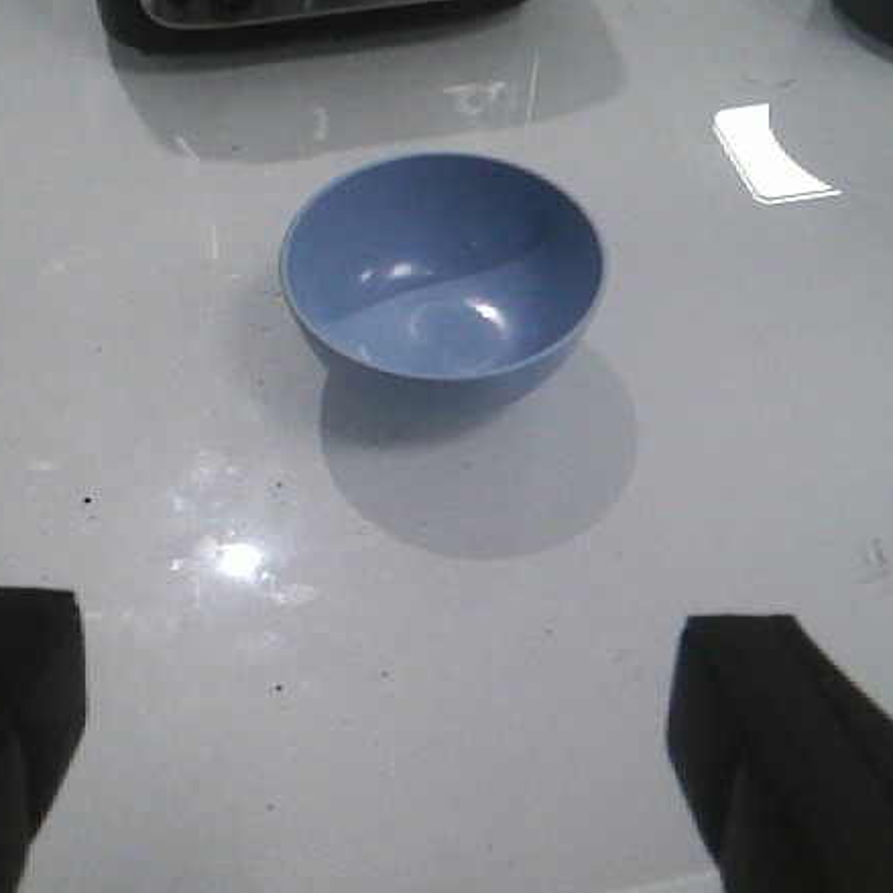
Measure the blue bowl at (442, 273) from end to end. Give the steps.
Physical span: about 13.1 cm
Edges: (283, 280), (601, 280)
Span in pixels = 601 - 283 = 318 px
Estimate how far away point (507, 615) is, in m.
0.375
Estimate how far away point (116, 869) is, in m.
0.324
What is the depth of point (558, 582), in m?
0.382
